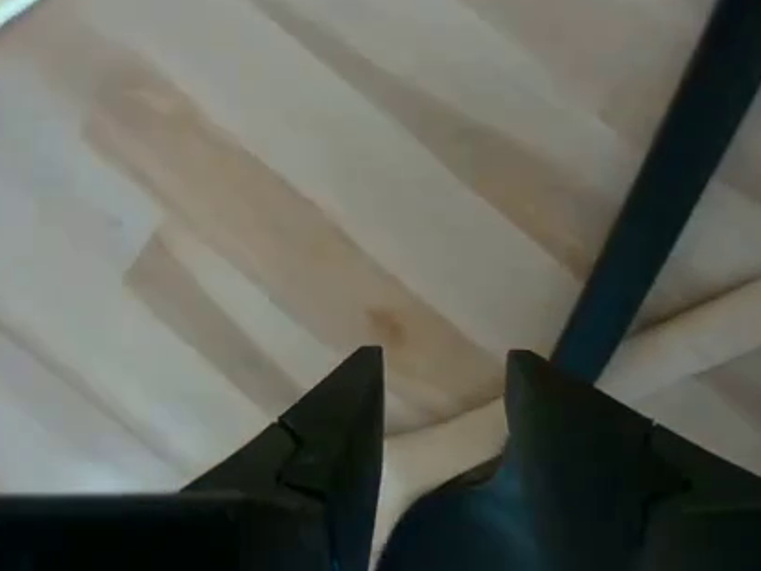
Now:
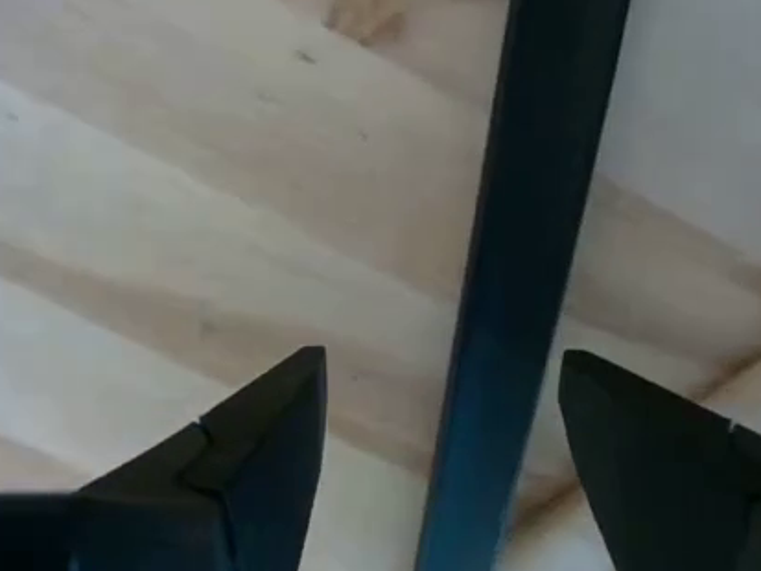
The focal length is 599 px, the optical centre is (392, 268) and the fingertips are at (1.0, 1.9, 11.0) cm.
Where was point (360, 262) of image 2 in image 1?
[577, 103]
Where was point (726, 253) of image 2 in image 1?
out of view
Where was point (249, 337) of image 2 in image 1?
[488, 145]
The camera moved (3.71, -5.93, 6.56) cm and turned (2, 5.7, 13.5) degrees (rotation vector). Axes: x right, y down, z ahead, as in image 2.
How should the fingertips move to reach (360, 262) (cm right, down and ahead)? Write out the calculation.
Match in image 1: (577, 103)
Lens distortion: small
Without the rotation = (577, 103) rotated by (-2, -5.7, -13.5) degrees = (473, 98)
Disparity in y = 98 - 262 = -164 px
Pixels from centre = 98 - 268 = -170 px
Depth = (focal length * move down - pixels from centre * move ahead) / disparity = (599 * (-5.93) - (-170) * 6.56) / (-164) = (-3552.07 - (-1115.2)) / (-164) = -2436.87 / (-164) = 14.9 cm
Right of the camera = (x - centre x) * depth / focal length = (360 - 392) * 14.9 / 599 = -0.8 cm
Down from the camera = (y - centre y) * depth / focal length = (262 - 268) * 14.9 / 599 = -0.1 cm
Offset = (right, down, depth) - fingertips = (-0.8, -0.1, 14.9) - (1.0, 1.9, 11.0) = (-1.8, -2.0, 3.9) cm
Between the fingers? no
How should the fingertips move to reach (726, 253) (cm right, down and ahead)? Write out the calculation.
Match in image 1: out of view, so can't triangulate
Depth by eye: about 14.2 cm
Right of the camera = (x - centre x) * depth / focal length = (726 - 392) * 14.2 / 599 = 7.9 cm
Down from the camera = (y - centre y) * depth / focal length = (253 - 268) * 14.2 / 599 = -0.4 cm
Offset = (right, down, depth) - fingertips = (7.9, -0.4, 14.2) - (1.0, 1.9, 11.0) = (6.9, -2.3, 3.2) cm
Between the fingers? no
